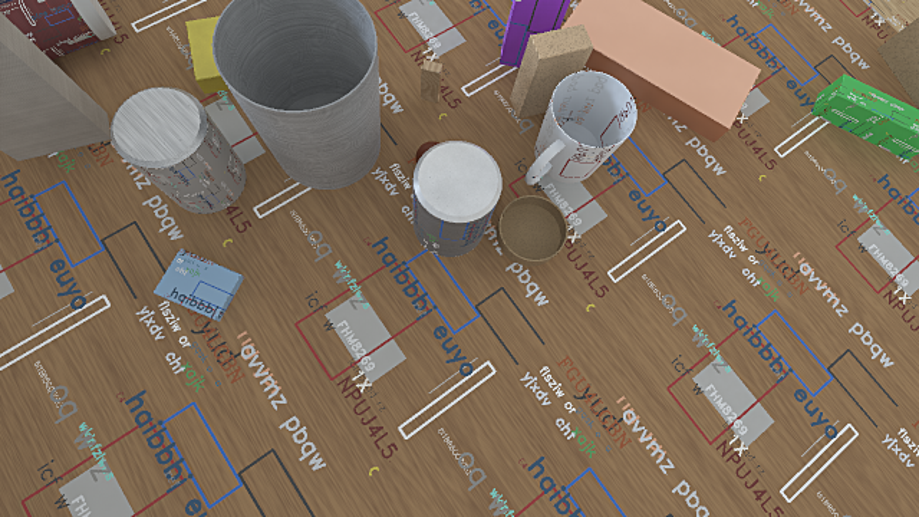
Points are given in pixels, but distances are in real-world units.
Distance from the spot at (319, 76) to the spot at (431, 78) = 11.4 centimeters
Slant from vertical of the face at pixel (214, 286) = 90°
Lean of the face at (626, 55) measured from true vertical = 90°
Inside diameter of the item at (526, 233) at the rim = 6.6 centimeters
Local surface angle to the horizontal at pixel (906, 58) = 90°
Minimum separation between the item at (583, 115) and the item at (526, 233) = 1.1 centimeters
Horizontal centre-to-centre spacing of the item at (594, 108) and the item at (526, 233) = 10.6 centimeters
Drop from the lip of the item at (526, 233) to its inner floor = 1.8 centimeters
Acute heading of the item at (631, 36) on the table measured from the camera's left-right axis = 33°
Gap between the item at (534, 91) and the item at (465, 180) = 10.9 centimeters
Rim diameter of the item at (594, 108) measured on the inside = 8.0 centimeters
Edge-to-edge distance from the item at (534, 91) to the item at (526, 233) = 10.0 centimeters
